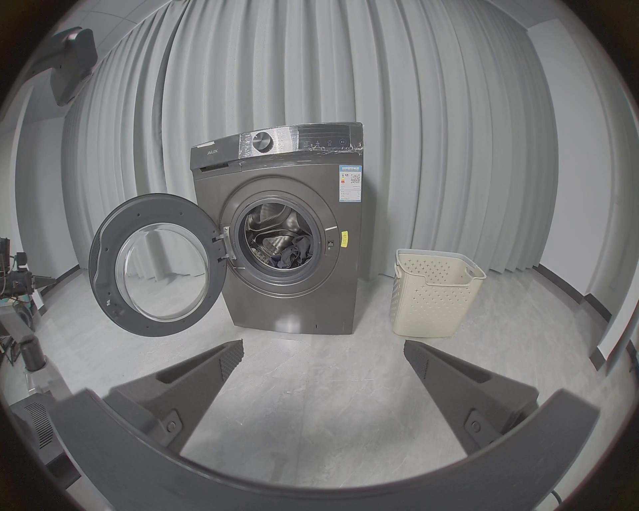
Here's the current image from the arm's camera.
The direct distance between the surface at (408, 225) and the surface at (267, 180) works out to 90.4 centimeters.
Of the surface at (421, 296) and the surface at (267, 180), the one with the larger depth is the surface at (421, 296).
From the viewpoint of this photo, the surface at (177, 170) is 94.3 centimeters away.
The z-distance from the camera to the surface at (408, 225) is 103.0 centimeters.
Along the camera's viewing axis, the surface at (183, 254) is 116.8 centimeters out.
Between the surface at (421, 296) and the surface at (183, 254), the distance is 160.2 centimeters.
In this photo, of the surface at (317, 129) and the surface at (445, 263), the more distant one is the surface at (445, 263).
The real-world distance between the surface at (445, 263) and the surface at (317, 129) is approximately 84.1 centimeters.
